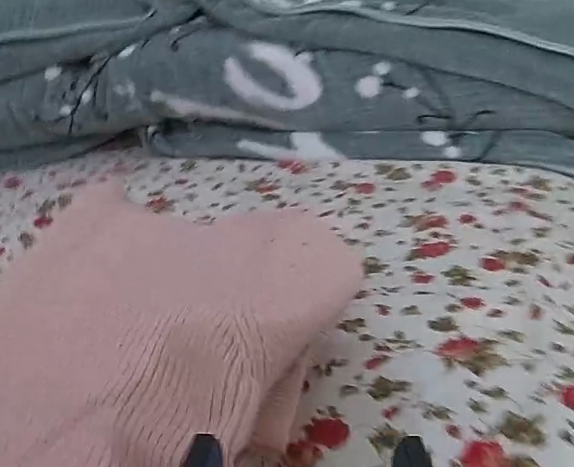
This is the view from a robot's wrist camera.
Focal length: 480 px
* **est. distance the spot at pixel [441, 236] to the spot at pixel [304, 404] (millimeters):** 183
* **depth of the spot at pixel [441, 236] (millimeters):** 347
* **the spot at pixel [304, 404] z-depth (millimeters):** 221
* **range to the spot at pixel [424, 184] (millimeters):** 415
* **distance camera to the spot at pixel [16, 94] (millimeters):** 499
* **range the spot at pixel [16, 94] to the spot at pixel [424, 184] (millimeters):** 466
* **closer to camera (the spot at pixel [258, 89] vs the spot at pixel [441, 203]):** spot at pixel [441, 203]
